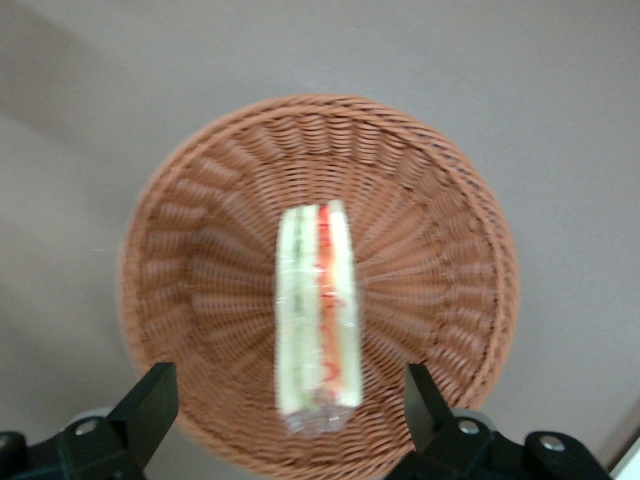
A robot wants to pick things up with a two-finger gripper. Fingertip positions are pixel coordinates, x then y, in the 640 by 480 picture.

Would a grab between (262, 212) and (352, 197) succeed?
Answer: No

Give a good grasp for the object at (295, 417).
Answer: [[254, 354], [380, 339]]

